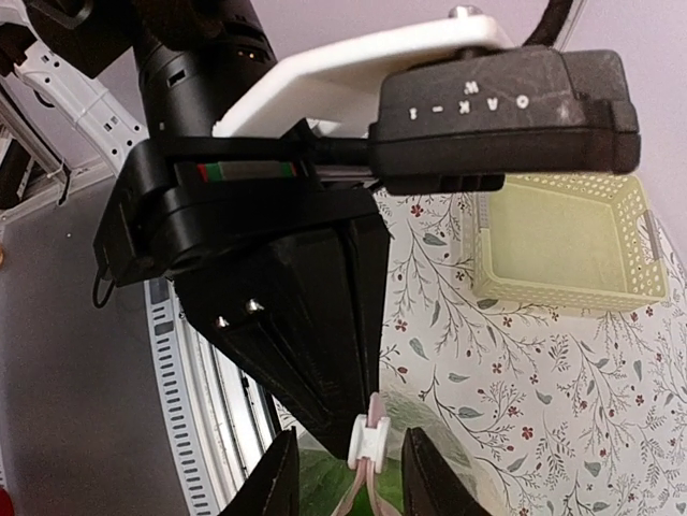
The distance from the camera to point (432, 155) comes out to 62 mm.
The distance from the camera to point (465, 240) comes out to 483 mm.
The distance from the camera to point (653, 382) comes out to 388 mm.
The distance from the camera to point (442, 144) comes out to 61 mm.
The distance from the camera to point (457, 323) comes out to 435 mm.
The distance from the camera to point (509, 440) comes out to 372 mm.
From where the picture was taken, point (67, 173) is about 519 mm away.
